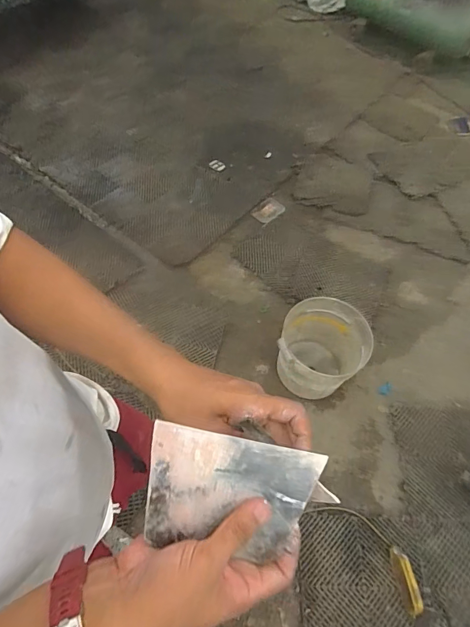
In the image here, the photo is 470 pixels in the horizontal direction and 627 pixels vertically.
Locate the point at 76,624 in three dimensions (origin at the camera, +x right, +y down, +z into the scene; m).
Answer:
(-0.106, 0.207, 0.260)

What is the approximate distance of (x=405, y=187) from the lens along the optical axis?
2231 mm

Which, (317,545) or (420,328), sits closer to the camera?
(317,545)

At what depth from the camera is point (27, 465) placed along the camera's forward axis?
32.1 cm

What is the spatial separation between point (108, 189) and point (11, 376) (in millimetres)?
1919

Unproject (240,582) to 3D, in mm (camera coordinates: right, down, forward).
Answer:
(4, 205, 298)

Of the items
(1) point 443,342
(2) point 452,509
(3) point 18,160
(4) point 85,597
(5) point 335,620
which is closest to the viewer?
(4) point 85,597

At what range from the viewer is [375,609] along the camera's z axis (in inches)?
47.84

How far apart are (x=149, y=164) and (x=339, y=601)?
6.818 feet

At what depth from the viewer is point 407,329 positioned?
1.777m

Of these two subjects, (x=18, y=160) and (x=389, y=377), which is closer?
(x=389, y=377)

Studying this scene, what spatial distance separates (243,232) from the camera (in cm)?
197.3

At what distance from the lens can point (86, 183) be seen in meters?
2.015

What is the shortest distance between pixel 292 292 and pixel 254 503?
1534 mm

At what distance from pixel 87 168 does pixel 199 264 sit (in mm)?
789

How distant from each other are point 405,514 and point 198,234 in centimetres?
149.8

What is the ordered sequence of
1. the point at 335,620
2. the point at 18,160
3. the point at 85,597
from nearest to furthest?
the point at 85,597, the point at 335,620, the point at 18,160

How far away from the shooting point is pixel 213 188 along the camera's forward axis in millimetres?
2132

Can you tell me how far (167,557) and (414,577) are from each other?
1318 mm

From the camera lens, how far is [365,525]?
1.334 meters

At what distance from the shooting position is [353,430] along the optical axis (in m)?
1.522

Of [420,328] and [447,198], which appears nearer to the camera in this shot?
[420,328]

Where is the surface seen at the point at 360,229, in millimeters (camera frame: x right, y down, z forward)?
(654, -439, 2044)
